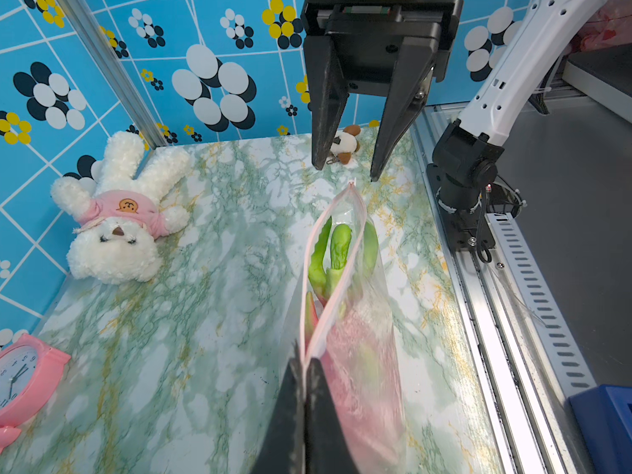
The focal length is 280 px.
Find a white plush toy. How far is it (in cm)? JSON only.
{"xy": [112, 253], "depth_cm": 48.2}
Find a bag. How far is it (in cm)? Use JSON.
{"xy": [630, 20], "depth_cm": 66.0}
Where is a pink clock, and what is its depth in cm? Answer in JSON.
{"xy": [16, 383], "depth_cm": 42.0}
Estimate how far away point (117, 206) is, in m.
0.531
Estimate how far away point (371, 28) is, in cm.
18.2
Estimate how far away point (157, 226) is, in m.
0.576
